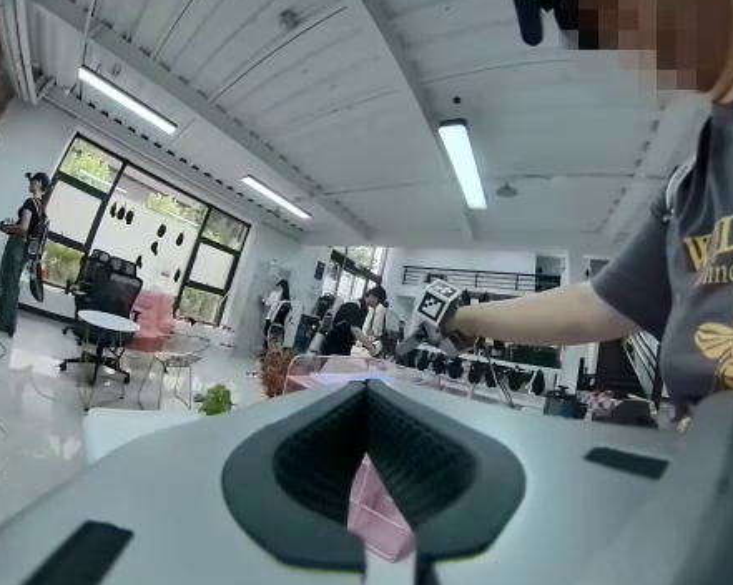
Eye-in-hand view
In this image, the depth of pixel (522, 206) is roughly 2.5 m.
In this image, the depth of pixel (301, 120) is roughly 1.9 m.
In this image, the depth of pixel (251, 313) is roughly 4.0 m.
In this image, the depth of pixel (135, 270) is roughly 1.9 m.
